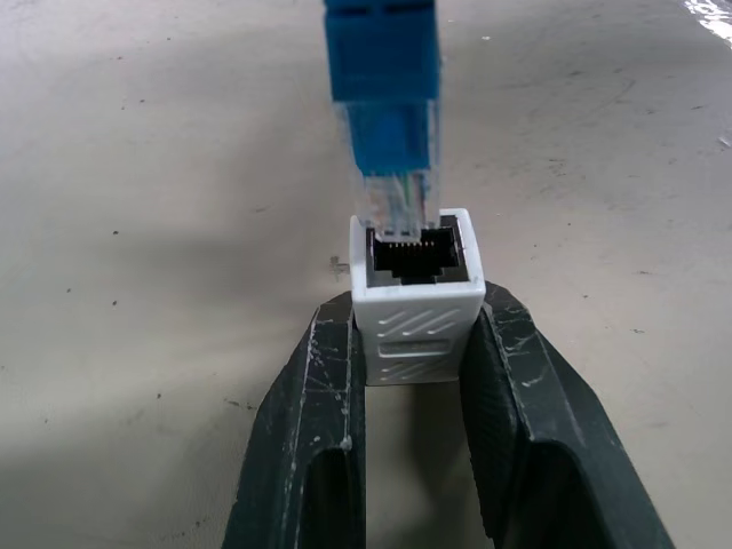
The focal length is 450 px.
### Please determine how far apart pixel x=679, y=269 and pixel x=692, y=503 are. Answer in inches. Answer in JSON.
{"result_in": 2.1}

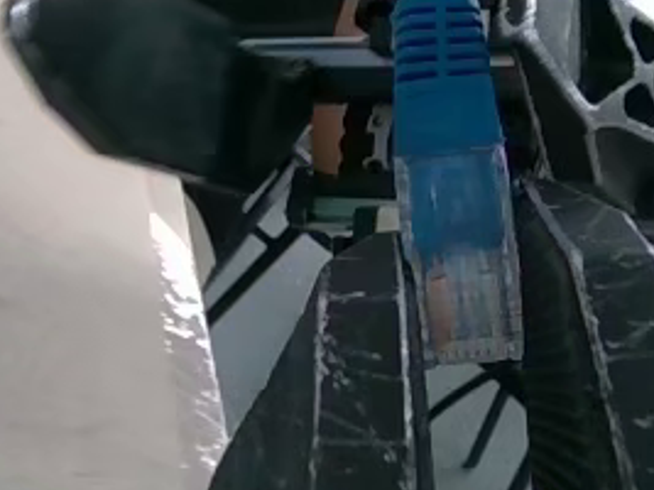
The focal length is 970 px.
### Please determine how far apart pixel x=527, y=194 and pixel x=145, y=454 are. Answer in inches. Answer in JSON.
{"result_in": 8.8}

